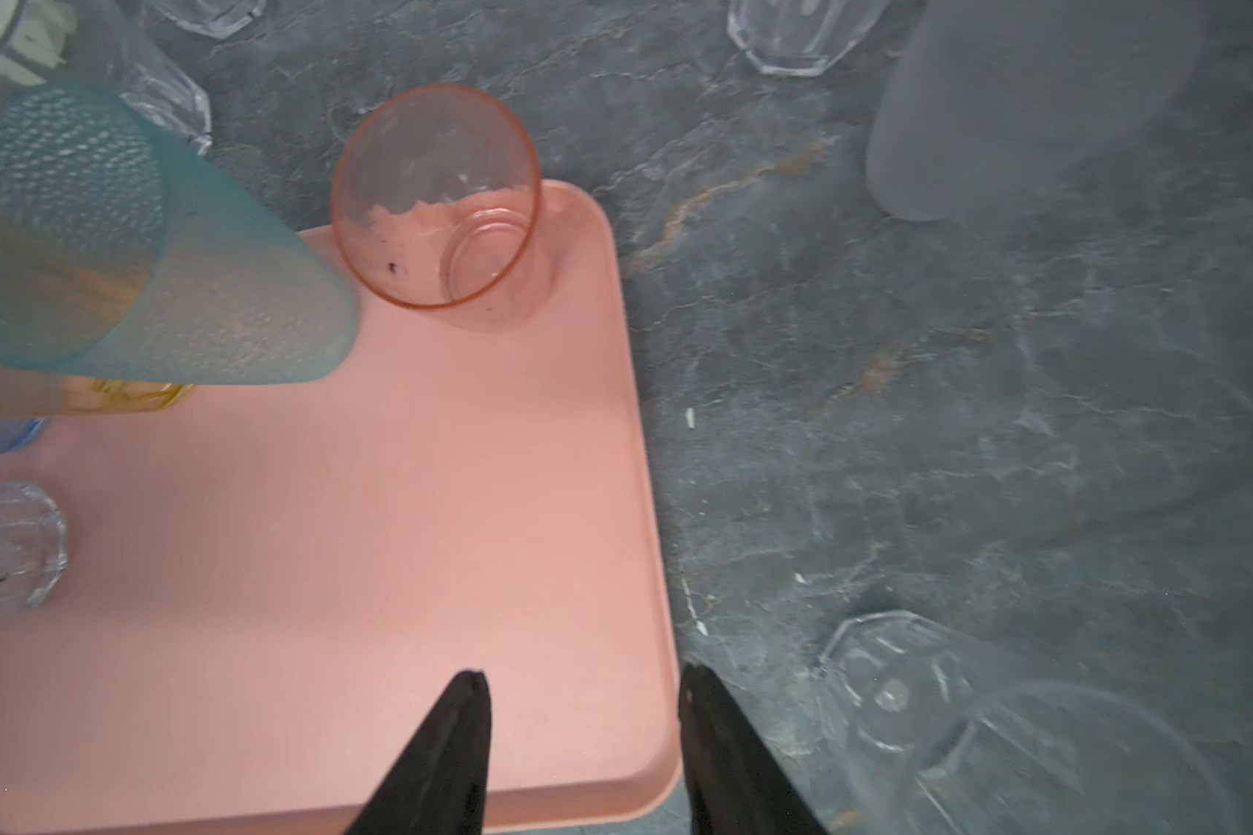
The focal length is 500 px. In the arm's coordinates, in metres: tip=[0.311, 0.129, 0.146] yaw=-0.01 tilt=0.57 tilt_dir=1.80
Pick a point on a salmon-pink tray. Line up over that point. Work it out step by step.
Salmon-pink tray: at (344, 537)
Where the gripper would land: (621, 554)
Error right in the picture ≈ -0.136 m
Error up in the picture ≈ 0.005 m
Picture right, in the arm's axes = (cos(yaw), sin(yaw)) = (cos(-0.01), sin(-0.01)) = (1.000, -0.010)
Picture up, in the arm's axes = (-sin(yaw), cos(yaw)) = (0.010, 1.000)
Move = error right × picture right + error up × picture up = -0.136 × (1.000, -0.010) + 0.005 × (0.010, 1.000) = (-0.136, 0.006) m
New position = tip + move = (0.311, 0.129) + (-0.136, 0.006) = (0.175, 0.135) m
Distance to move = √((-0.136)² + 0.006²) = 0.136 m
Already lined up (within 0.02 m)? 0.136 ≥ 0.02, so no
